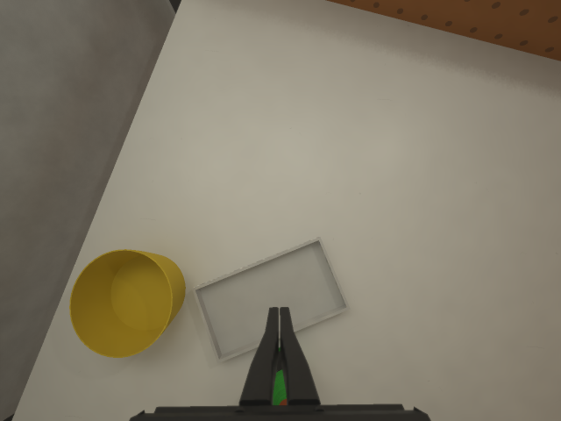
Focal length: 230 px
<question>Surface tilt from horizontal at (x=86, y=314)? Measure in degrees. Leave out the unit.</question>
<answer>81</answer>
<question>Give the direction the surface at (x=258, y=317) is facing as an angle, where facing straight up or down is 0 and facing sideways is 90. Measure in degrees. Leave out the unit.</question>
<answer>0</answer>
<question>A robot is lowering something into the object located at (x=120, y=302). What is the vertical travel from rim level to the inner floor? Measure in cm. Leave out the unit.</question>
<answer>7</answer>
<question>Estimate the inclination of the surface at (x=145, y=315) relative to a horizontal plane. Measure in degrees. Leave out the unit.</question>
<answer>0</answer>
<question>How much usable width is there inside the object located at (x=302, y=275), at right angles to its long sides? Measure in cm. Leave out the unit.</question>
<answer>12</answer>
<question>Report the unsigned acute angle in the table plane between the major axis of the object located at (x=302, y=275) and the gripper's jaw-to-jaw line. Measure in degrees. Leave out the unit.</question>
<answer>21</answer>
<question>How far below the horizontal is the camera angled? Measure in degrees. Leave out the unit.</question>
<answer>84</answer>
